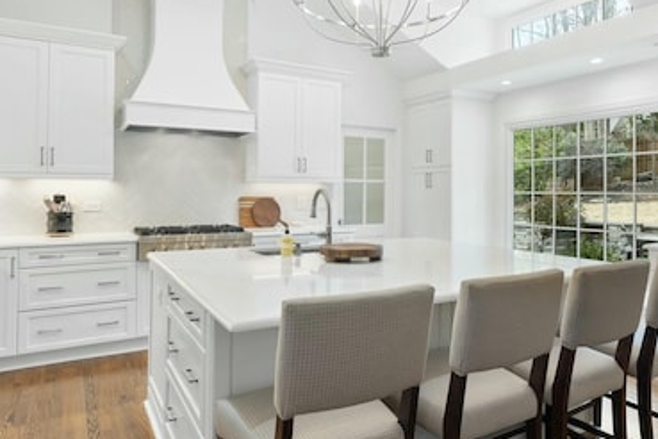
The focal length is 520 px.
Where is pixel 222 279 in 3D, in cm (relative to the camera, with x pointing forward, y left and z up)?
(215, 42, -23)

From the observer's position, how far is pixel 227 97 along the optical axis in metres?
4.74

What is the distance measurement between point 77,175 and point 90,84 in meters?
0.73

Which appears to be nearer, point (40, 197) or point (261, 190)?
point (40, 197)

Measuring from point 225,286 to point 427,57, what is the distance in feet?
13.6

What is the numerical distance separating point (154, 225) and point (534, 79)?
3802mm

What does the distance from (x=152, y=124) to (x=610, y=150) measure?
13.0 feet

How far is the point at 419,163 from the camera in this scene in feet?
19.3

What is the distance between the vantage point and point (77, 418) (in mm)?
3161

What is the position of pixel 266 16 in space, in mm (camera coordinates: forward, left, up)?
(5240, 622, 2067)

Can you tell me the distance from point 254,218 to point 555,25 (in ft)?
11.5

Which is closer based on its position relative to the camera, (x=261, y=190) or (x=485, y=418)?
(x=485, y=418)

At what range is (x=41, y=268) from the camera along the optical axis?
157 inches

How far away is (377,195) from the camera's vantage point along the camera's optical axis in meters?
6.15

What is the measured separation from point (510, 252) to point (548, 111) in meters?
2.57

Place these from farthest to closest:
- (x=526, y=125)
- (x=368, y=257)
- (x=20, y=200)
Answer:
(x=526, y=125) → (x=20, y=200) → (x=368, y=257)

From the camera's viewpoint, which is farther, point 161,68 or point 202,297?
point 161,68

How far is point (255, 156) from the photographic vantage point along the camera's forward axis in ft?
16.3

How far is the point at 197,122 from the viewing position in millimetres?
4599

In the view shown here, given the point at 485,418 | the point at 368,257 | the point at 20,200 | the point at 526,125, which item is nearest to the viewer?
the point at 485,418

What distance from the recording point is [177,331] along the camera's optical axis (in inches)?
91.8

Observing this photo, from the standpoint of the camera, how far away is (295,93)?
5057 millimetres

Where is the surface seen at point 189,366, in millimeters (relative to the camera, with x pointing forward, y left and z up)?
(2136, 535, -566)
